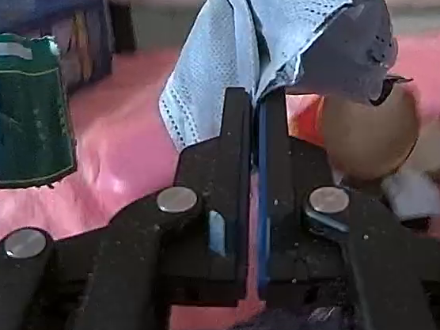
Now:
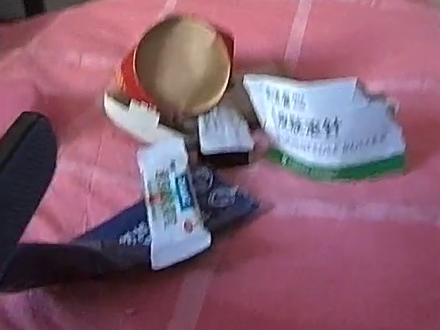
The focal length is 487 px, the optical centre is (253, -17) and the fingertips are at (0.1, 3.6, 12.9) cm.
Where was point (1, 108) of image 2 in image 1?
[151, 159]
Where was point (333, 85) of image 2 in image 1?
out of view
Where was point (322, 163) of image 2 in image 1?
out of view
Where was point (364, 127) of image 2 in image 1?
out of view
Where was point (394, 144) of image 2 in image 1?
out of view
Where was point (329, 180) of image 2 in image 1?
out of view
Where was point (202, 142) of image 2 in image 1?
[395, 205]
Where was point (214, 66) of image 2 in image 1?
[399, 121]
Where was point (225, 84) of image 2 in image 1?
[412, 145]
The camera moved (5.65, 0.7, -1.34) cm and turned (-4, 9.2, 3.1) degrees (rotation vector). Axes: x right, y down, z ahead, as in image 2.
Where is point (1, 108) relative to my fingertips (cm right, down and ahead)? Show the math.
In image 1: (151, 159)
Lens distortion: too large to triangulate
Estimated depth ≈ 24.3 cm
Right of the camera ≈ -14.2 cm
Down from the camera ≈ 7.1 cm
Offset = (right, down, depth) - fingertips = (-14.2, 7.1, 24.3) - (0.1, 3.6, 12.9) = (-14.3, 3.5, 11.4) cm
Is that point where the fingertips would close? no
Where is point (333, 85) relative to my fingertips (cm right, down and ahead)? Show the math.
In image 1: out of view, so can't triangulate
Estimated depth ≈ 19.2 cm
Right of the camera = (x - centre x) × depth / focal length = (333 - 253) × 19.2 / 487 = 3.2 cm
Down from the camera = (y - centre y) × depth / focal length = (85 - (-17)) × 19.2 / 487 = 4.0 cm
Offset = (right, down, depth) - fingertips = (3.2, 4.0, 19.2) - (0.1, 3.6, 12.9) = (3.1, 0.4, 6.3) cm
Is that point where the fingertips would close? no
